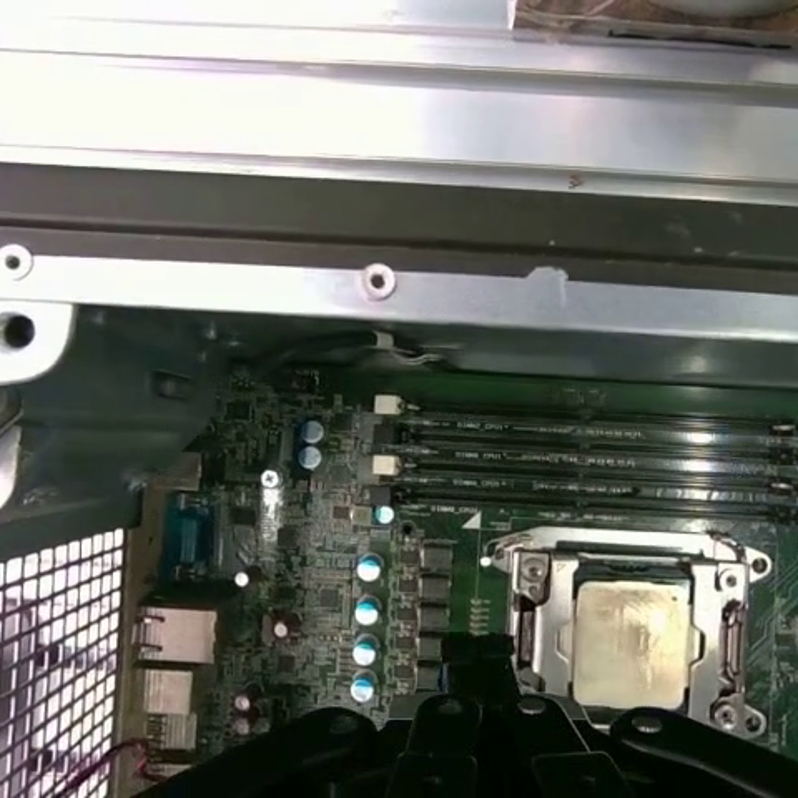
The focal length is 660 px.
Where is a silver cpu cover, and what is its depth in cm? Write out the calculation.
Location: (625, 619)
Edge pixels: (511, 625), (743, 635)
Span in pixels = √((743 − 511)² + (635 − 625)²) = 232 px
Physical span ≈ 8.1 cm
Depth = focal length × physical span ÷ span in pixels = 660 × 8.1 ÷ 232 = 23.0 cm
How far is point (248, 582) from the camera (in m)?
0.222
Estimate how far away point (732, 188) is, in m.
0.269
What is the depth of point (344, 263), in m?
0.089
